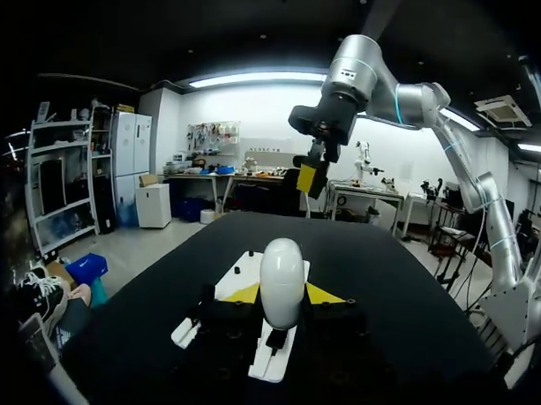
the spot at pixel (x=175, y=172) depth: 304 cm.
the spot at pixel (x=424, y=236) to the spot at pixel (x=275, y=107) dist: 369 cm.
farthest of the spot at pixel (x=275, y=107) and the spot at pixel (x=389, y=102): The spot at pixel (x=275, y=107).
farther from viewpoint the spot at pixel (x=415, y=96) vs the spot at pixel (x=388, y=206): The spot at pixel (x=388, y=206).
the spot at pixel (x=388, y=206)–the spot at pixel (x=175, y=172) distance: 382 cm.
